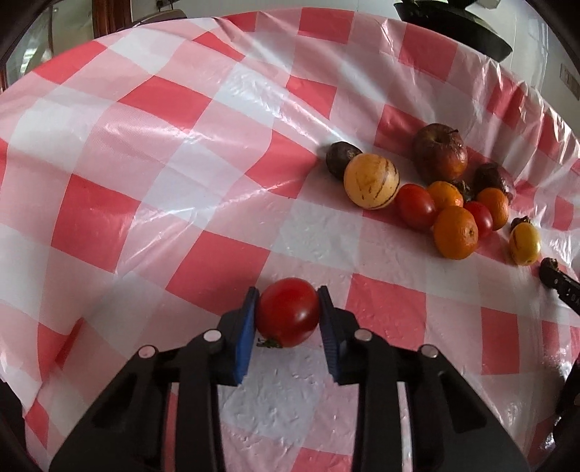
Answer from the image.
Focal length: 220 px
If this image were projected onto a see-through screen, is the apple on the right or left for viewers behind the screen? left
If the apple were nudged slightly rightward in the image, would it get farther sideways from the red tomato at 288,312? yes
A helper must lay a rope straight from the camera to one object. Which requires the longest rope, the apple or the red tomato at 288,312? the apple
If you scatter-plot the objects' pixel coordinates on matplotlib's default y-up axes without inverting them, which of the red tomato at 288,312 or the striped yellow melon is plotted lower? the striped yellow melon
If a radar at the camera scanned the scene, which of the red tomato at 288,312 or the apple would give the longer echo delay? the apple
